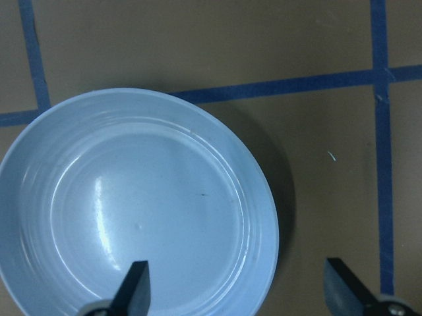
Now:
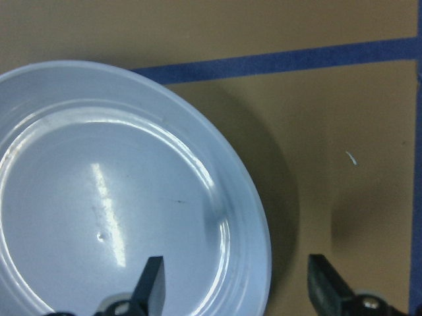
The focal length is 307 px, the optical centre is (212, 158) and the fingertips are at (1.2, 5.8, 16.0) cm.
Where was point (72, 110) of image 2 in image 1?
[116, 125]
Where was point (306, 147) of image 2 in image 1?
[298, 149]
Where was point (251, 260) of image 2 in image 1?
[262, 237]
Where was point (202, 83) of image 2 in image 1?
[219, 103]
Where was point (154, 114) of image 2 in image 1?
[184, 127]
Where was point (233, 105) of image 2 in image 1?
[243, 119]
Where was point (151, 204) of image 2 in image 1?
[181, 198]
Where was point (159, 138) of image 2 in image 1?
[188, 145]
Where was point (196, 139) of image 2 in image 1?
[218, 145]
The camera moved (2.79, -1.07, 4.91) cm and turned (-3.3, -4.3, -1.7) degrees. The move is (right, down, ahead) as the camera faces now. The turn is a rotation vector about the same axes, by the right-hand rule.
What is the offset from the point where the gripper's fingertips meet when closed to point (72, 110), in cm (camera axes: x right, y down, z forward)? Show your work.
Match in image 1: (116, 125)
Lens distortion: small
With the camera's turn undone = (116, 125) rotated by (3.3, 4.3, 1.7) degrees = (141, 105)
Parallax in x = 141 - 72 = 69 px
Pixels from centre = 141 - 212 = -71 px
Depth = (focal length × move right - pixels from centre × move ahead) / parallax = (307 × 2.79 - (-71) × 4.91) / 69 = (856.53 - (-348.61)) / 69 = 1205.14 / 69 = 17.5 cm
Right of the camera = (x - centre x) × depth / focal length = (72 - 212) × 17.5 / 307 = -8.0 cm
Down from the camera = (y - centre y) × depth / focal length = (110 - 158) × 17.5 / 307 = -2.7 cm
From the fingertips = (right, down, depth) - fingertips = (-8.0, -2.7, 17.5) - (1.2, 5.8, 16.0) = (-9.2, -8.5, 1.5) cm
Between the fingers? no
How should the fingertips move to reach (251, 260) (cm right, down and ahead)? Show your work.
Match in image 1: (262, 237)
Lens distortion: small
With the camera's turn undone = (262, 237) rotated by (3.3, 4.3, 1.7) degrees = (283, 221)
Parallax in y = 221 - 260 = -39 px
Pixels from centre = 221 - 158 = 63 px
Depth = (focal length × move down - pixels from centre × move ahead) / parallax = (307 × (-1.07) - 63 × 4.91) / (-39) = (-328.49 - 309.33) / (-39) = -637.82 / (-39) = 16.4 cm
Right of the camera = (x - centre x) × depth / focal length = (251 - 212) × 16.4 / 307 = 2.1 cm
Down from the camera = (y - centre y) × depth / focal length = (260 - 158) × 16.4 / 307 = 5.4 cm
From the fingertips = (right, down, depth) - fingertips = (2.1, 5.4, 16.4) - (1.2, 5.8, 16.0) = (0.9, -0.4, 0.4) cm
Between the fingers? yes
